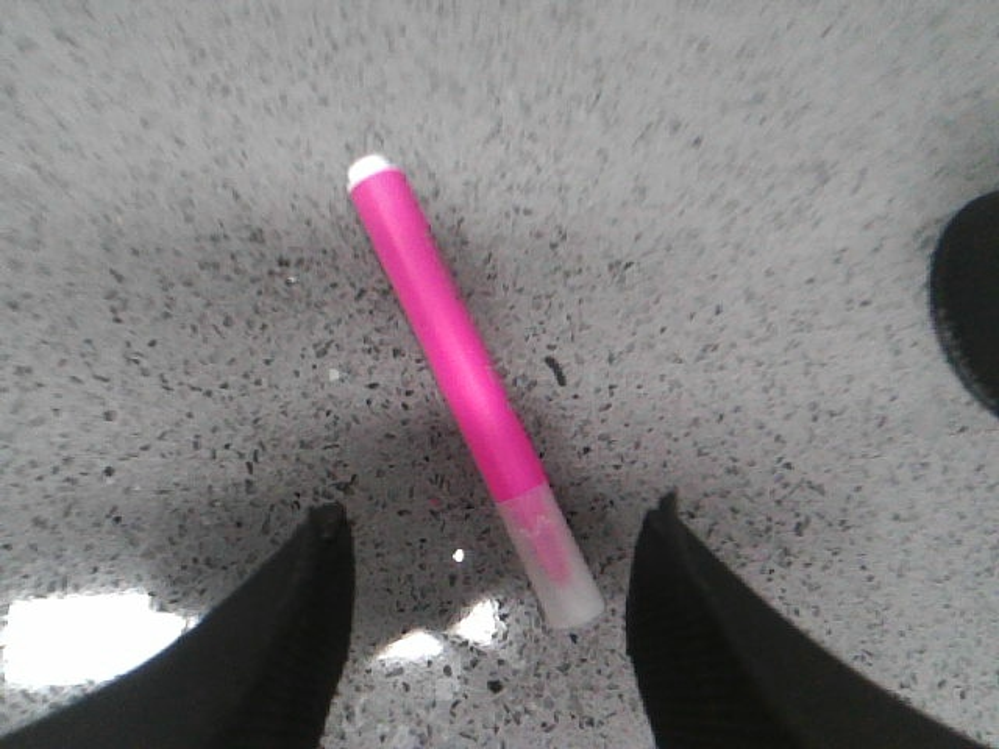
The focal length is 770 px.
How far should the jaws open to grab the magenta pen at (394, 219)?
1.4 cm

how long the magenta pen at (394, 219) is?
13.3 cm

